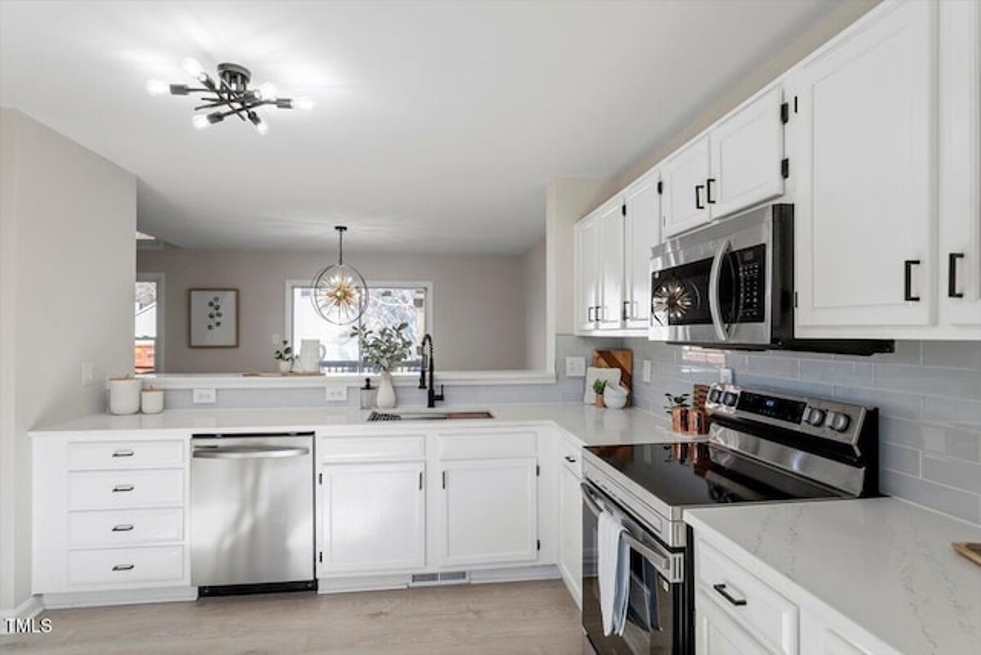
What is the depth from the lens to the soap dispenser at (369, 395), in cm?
324.8
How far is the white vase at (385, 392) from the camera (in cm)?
319.7
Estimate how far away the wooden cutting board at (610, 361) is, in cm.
337.7
